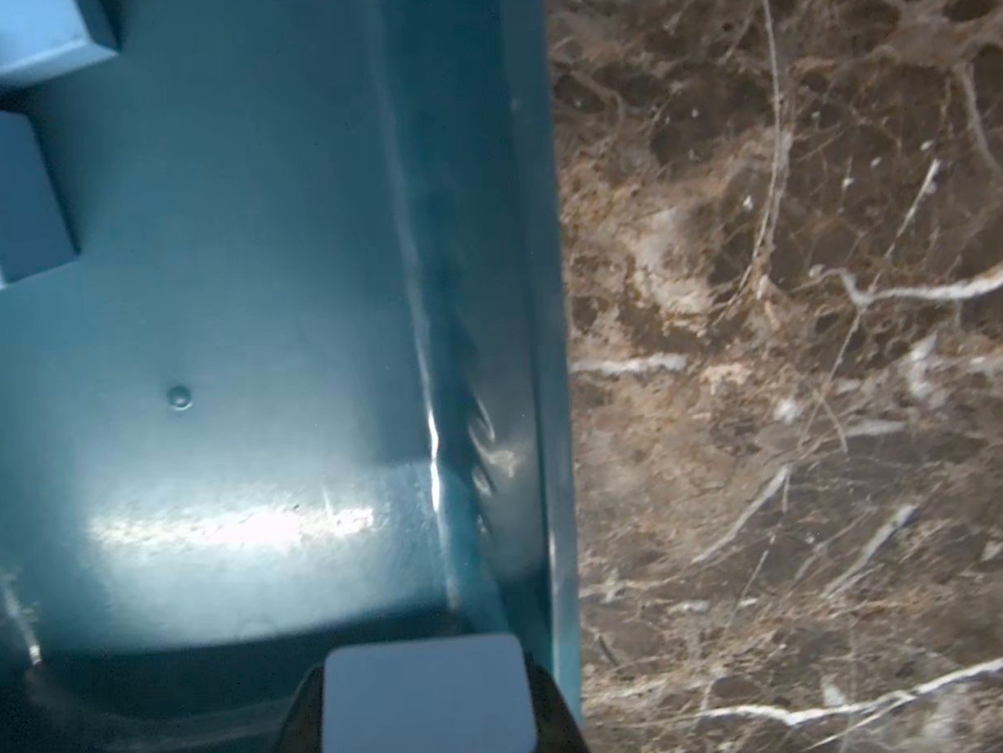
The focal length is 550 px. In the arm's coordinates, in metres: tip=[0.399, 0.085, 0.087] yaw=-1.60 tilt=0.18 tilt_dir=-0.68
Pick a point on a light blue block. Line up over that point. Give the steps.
Light blue block: at (425, 704)
Going straight down, the gripper lands at: (425, 693)
Gap right in the image ≈ -0.001 m
Gap up in the image ≈ 0.014 m
Image right, in the arm's axes = (cos(yaw), sin(yaw)) = (cos(-1.60), sin(-1.60)) = (-0.029, -1.000)
Image up, in the arm's axes = (-sin(yaw), cos(yaw)) = (1.000, -0.029)
Move = gap right × image right + gap up × image up = -0.001 × (-0.029, -1.000) + 0.014 × (1.000, -0.029) = (0.014, 0.001) m
Goal = tip + move = (0.399, 0.085) + (0.014, 0.001) = (0.413, 0.086) m
Distance to move = √(0.014² + 0.001²) = 0.014 m
Lined up before the move (within 0.02 m)? 0.014 < 0.02, so yes
